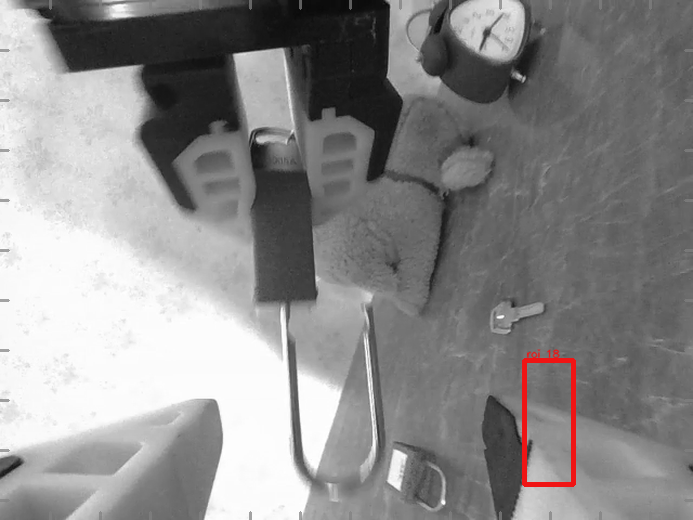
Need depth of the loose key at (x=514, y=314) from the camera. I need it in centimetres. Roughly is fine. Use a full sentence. The estimated depth of the loose key at (x=514, y=314) from the camera is 28 cm.
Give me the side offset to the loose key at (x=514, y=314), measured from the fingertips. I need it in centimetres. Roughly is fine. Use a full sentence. Centering the tool tip on the loose key at (x=514, y=314) calls for a sideways translation of 11 cm right.
